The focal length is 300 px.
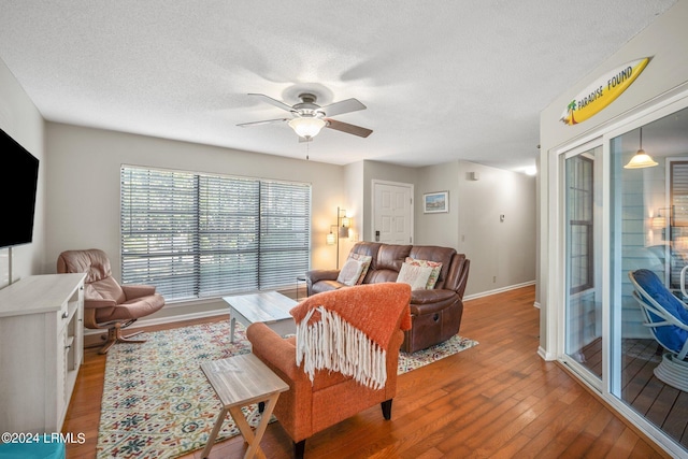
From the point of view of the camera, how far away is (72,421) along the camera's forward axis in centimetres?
206

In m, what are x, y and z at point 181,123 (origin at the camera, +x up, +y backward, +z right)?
(1.22, -3.47, -1.86)

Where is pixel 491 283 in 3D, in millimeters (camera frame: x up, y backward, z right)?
(-1030, -5805, 2831)

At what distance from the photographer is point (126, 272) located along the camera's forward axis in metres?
3.92

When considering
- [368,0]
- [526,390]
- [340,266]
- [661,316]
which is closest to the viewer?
[368,0]

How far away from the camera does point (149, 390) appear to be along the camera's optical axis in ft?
7.97

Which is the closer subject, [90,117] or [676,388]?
[676,388]

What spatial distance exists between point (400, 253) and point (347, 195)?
2021 millimetres

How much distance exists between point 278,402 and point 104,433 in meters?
1.19

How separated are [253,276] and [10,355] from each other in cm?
331

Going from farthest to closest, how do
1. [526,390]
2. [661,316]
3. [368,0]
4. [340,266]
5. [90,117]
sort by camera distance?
1. [340,266]
2. [90,117]
3. [526,390]
4. [661,316]
5. [368,0]

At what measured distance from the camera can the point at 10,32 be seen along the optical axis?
73.3 inches

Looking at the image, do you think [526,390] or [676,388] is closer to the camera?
[676,388]

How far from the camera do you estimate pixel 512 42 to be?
1.95 metres

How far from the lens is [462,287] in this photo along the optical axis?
3.49 m

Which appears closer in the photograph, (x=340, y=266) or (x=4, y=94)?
(x=4, y=94)

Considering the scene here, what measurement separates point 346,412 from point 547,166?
2908mm

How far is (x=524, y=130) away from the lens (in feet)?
12.1

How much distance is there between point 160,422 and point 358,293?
1.67 meters

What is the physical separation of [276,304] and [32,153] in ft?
9.06

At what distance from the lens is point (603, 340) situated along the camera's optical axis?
2.31 m

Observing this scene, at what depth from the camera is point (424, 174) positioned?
604 cm

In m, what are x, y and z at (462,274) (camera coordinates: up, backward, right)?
(-0.51, -3.45, 1.35)
